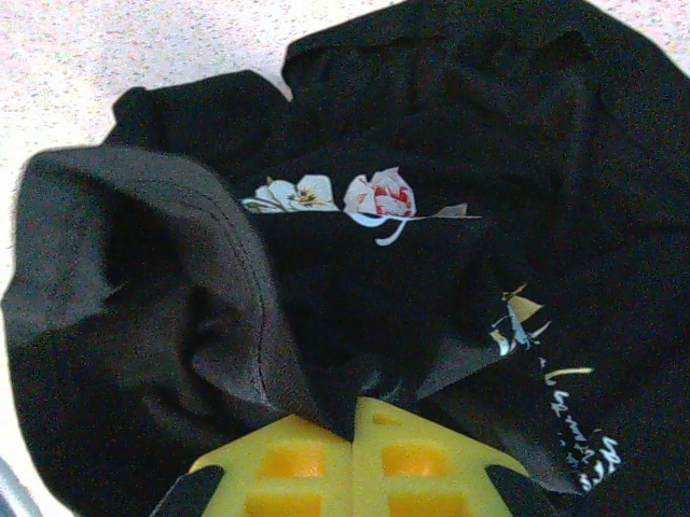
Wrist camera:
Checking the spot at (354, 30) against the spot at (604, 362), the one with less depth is the spot at (604, 362).
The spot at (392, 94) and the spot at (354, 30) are 0.07 meters apart.
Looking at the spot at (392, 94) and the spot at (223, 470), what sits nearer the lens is the spot at (223, 470).
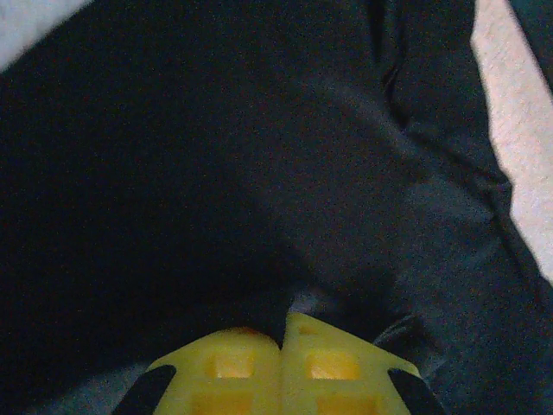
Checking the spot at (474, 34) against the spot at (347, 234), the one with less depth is the spot at (347, 234).
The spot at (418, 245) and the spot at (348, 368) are 0.17 meters apart.
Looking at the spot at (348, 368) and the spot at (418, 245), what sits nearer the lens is the spot at (348, 368).
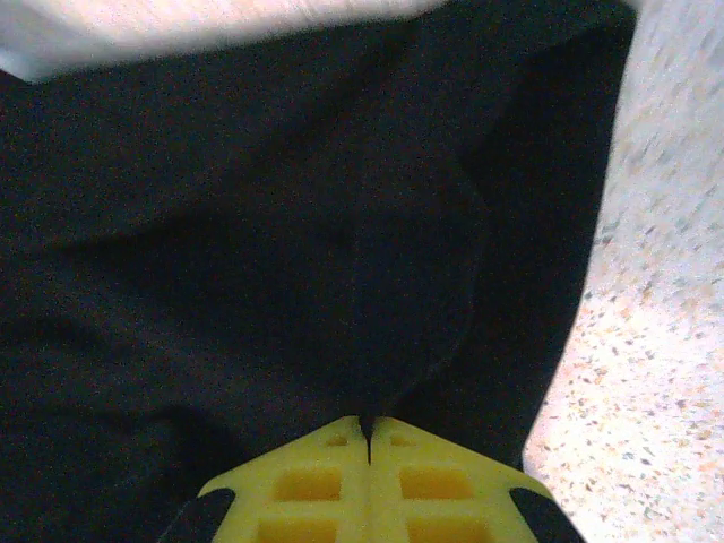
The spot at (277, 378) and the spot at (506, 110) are 0.12 meters apart.
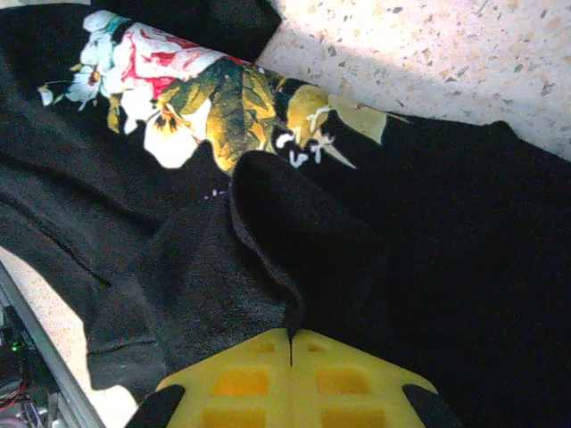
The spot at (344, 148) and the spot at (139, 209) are 0.10 meters apart.
